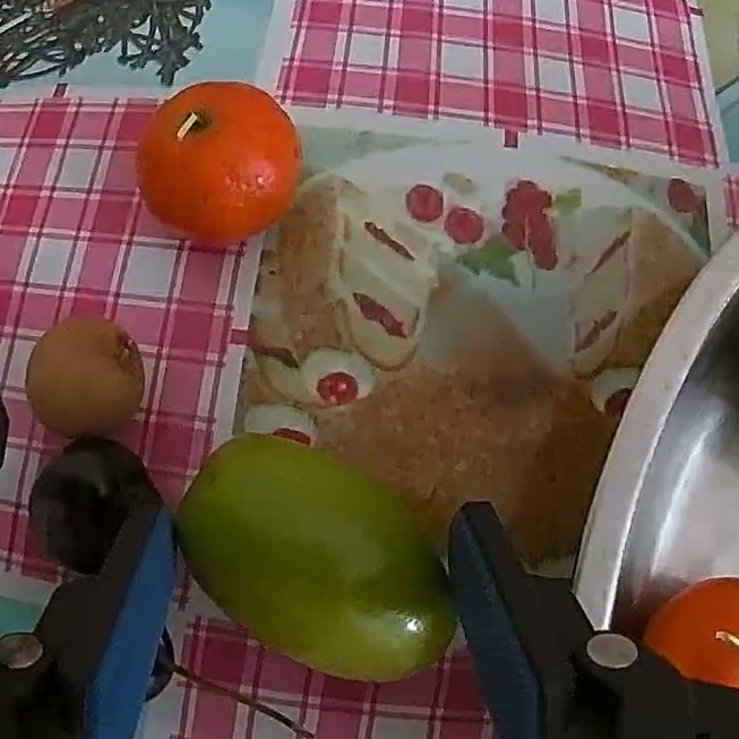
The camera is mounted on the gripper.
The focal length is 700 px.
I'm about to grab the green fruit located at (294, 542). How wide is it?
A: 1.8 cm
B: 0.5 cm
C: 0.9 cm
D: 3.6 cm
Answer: D
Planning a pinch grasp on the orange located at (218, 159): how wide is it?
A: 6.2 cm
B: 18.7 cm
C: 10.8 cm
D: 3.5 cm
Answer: D
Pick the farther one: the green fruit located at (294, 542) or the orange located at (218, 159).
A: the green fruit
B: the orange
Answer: B
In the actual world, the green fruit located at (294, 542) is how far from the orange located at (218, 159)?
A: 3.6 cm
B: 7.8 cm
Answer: B
